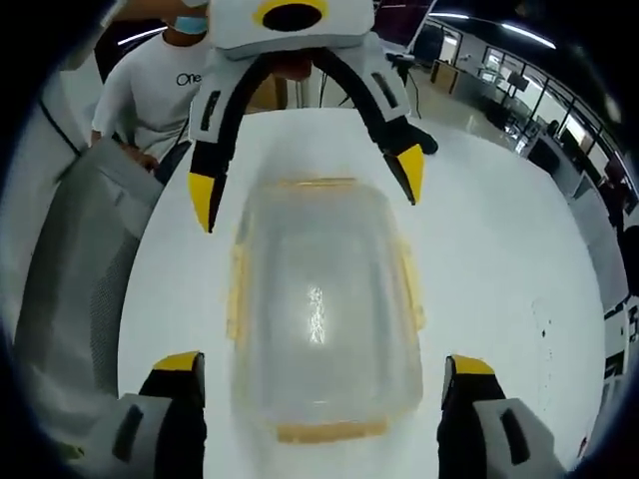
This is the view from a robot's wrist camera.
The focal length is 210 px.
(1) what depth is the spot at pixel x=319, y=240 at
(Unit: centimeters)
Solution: About 22.8 cm.
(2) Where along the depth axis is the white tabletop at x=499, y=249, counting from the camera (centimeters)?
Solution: About 22.7 cm.
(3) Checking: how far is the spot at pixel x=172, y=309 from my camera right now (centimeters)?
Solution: About 18.5 cm.
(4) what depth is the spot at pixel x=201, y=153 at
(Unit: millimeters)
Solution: About 112 mm.
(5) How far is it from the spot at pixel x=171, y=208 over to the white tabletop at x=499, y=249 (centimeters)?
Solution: About 49.4 cm.
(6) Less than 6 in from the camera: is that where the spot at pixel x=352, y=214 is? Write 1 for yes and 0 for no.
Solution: 0
